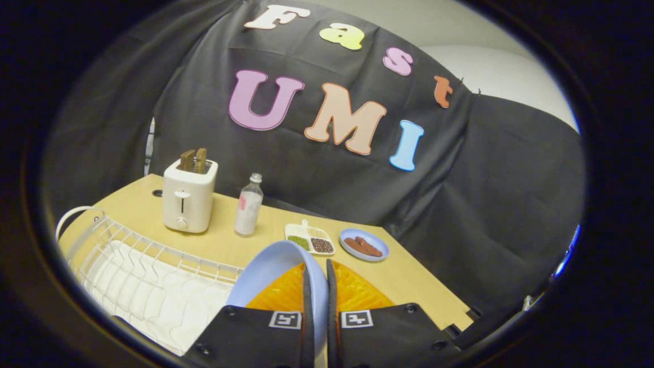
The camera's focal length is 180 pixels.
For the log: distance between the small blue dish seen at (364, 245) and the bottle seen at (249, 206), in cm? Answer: They're about 42.8 cm apart.
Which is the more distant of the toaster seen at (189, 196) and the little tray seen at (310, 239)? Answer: The little tray, I'd say.
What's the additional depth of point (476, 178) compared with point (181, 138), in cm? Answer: 27.0 cm, approximately.
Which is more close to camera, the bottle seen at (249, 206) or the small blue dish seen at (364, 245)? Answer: the bottle
